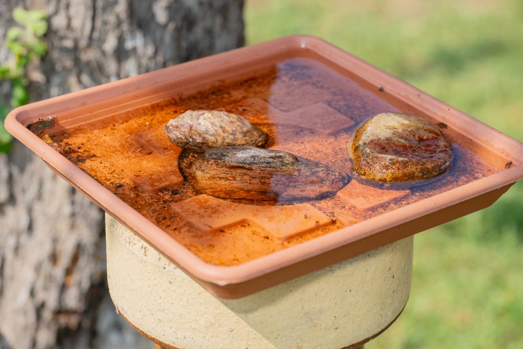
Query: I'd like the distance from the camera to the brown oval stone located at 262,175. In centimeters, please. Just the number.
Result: 81.9
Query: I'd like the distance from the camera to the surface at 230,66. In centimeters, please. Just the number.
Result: 98.4
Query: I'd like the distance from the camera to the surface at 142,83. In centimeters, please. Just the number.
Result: 93.4
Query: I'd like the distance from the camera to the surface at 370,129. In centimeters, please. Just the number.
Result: 87.8
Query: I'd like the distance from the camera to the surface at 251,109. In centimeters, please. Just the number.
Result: 92.9
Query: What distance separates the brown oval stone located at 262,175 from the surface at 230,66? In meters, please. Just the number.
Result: 0.194
